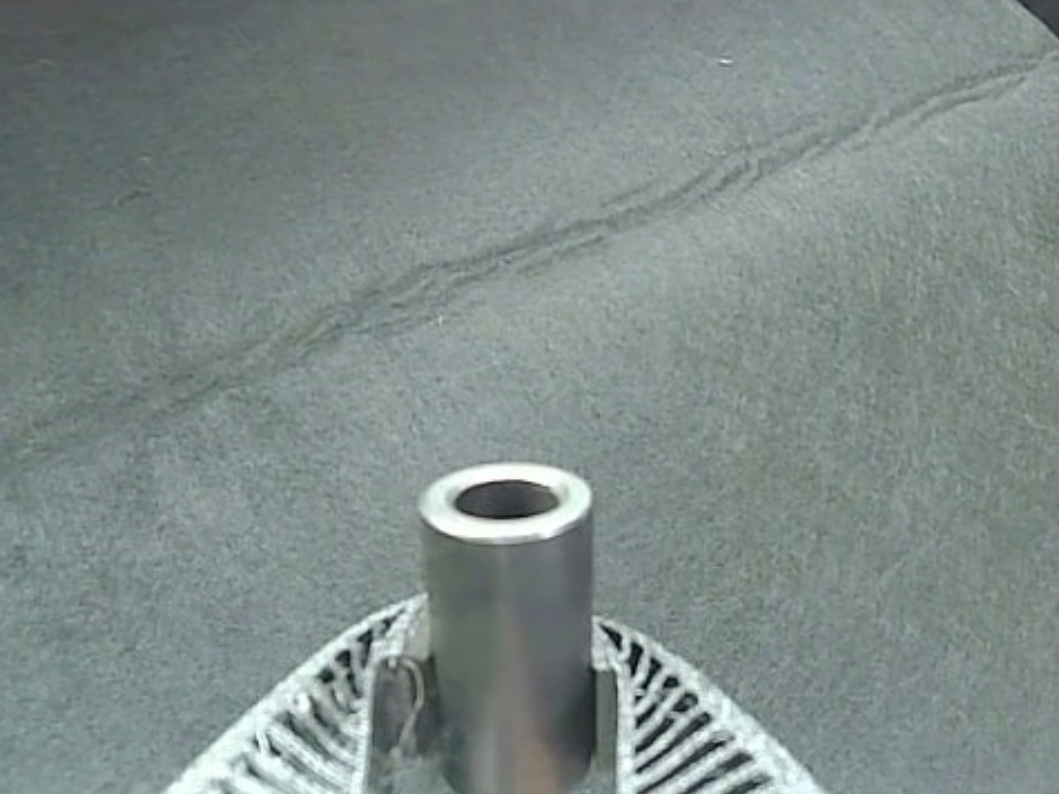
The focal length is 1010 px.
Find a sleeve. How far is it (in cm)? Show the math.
Location: (502, 616)
Opposite edges: (429, 635), (591, 635)
Apparent size = 591 - 429 = 162 px
True size ≈ 2.0 cm
Distance from the camera = focal length × true size / apparent size = 1010 × 2.0 / 162 = 12.5 cm
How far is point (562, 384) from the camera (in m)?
0.314
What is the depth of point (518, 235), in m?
0.344
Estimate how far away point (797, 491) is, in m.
0.308
